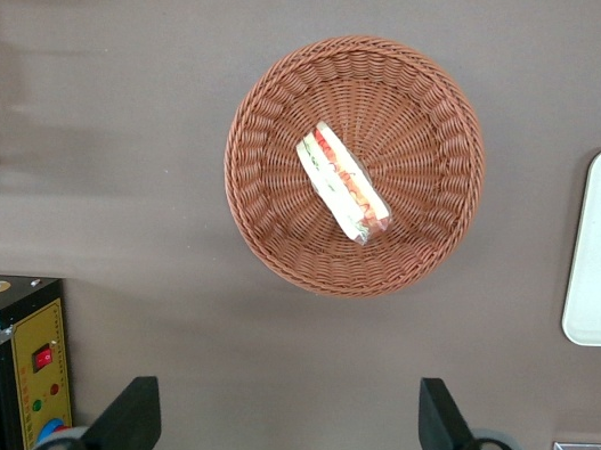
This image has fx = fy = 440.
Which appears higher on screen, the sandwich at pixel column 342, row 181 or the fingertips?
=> The sandwich at pixel column 342, row 181.
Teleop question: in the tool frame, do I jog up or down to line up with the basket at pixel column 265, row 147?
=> up
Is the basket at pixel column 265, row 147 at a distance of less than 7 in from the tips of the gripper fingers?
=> No.
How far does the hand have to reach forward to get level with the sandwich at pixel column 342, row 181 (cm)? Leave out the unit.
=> 32.3
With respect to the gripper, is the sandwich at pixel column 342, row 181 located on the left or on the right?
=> right
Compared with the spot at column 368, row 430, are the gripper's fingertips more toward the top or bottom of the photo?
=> Top.
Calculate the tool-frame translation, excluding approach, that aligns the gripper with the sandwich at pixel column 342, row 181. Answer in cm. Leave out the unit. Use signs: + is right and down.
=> [3.2, -6.5]
